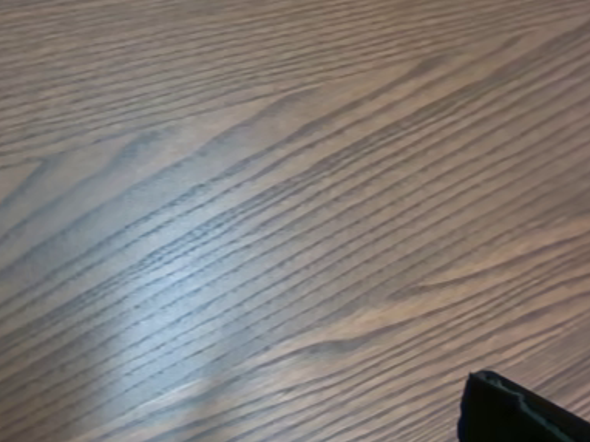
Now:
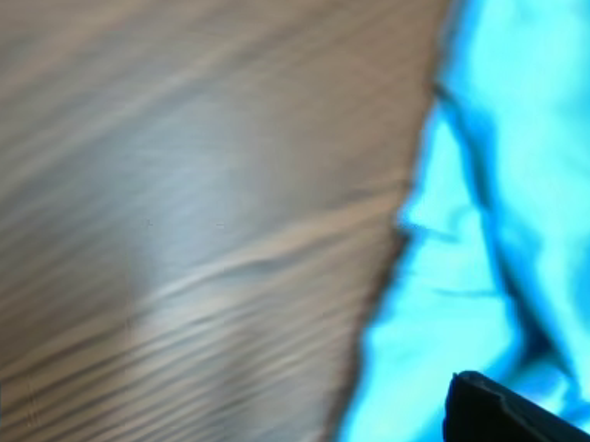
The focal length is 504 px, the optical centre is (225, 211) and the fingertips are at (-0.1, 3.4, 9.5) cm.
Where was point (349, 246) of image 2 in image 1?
[413, 334]
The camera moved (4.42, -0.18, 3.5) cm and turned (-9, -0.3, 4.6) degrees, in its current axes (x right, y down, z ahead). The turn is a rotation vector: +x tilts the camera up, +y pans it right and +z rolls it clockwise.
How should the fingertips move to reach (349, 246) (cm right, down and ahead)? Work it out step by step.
Same point in image 1: (413, 334)
Lens distortion: small
Without the rotation = (413, 334) rotated by (9, 0.3, -4.6) degrees = (418, 238)
Disparity in x = 418 - 349 = 69 px
Pixels from centre = 418 - 225 = 193 px
Depth = (focal length * move right - pixels from centre * move ahead) / disparity = (504 * 4.42 - 193 * 3.5) / 69 = (2227.68 - 675.5) / 69 = 1552.18 / 69 = 22.5 cm
Right of the camera = (x - centre x) * depth / focal length = (349 - 225) * 22.5 / 504 = 5.5 cm
Down from the camera = (y - centre y) * depth / focal length = (246 - 211) * 22.5 / 504 = 1.6 cm
Offset = (right, down, depth) - fingertips = (5.5, 1.6, 22.5) - (-0.1, 3.4, 9.5) = (5.6, -1.8, 13.0) cm
Would closing now pinch that exact spot? no
